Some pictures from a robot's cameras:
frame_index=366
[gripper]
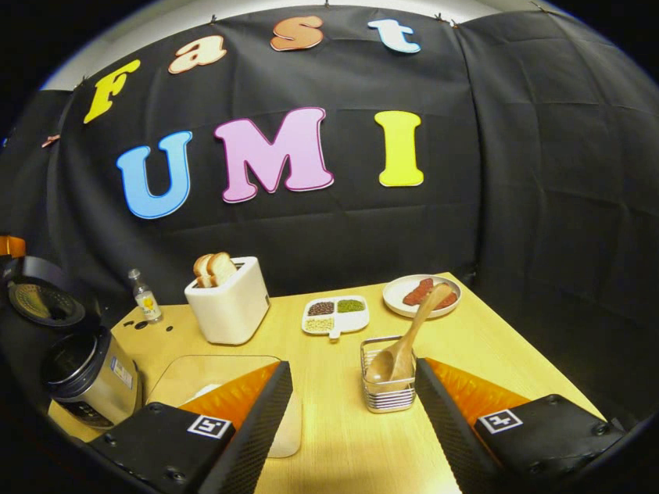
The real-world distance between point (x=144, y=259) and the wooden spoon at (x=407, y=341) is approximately 88.0 centimeters.
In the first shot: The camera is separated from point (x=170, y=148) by 63.5 centimeters.
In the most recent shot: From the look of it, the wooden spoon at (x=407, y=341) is 30.9 centimeters from the camera.
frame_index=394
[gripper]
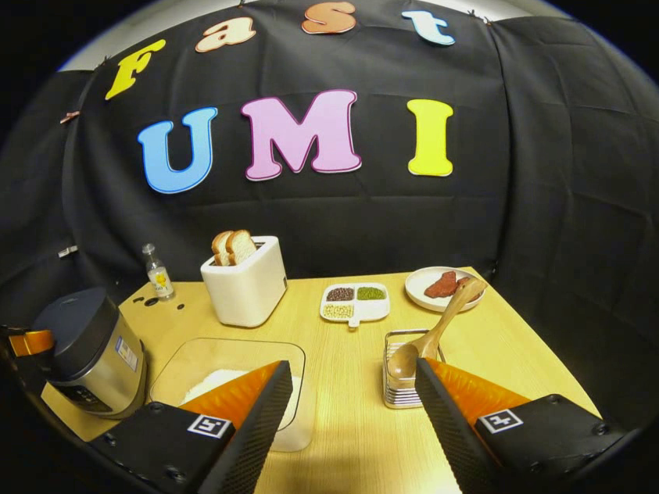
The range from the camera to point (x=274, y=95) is 62.9 centimeters.
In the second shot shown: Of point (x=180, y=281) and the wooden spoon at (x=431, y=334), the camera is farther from point (x=180, y=281).
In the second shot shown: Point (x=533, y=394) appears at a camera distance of 22.6 centimeters.
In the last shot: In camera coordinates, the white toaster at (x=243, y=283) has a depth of 48.3 centimeters.
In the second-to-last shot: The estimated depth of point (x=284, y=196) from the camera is 77.3 centimeters.
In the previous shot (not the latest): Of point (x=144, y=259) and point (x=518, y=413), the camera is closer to point (x=518, y=413).
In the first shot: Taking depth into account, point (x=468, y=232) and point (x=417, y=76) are 79.2 centimeters apart.
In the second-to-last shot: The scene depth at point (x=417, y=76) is 73.6 centimeters.
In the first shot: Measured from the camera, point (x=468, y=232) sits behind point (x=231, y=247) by 17.4 centimeters.
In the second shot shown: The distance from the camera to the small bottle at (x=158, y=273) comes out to 60.7 centimeters.
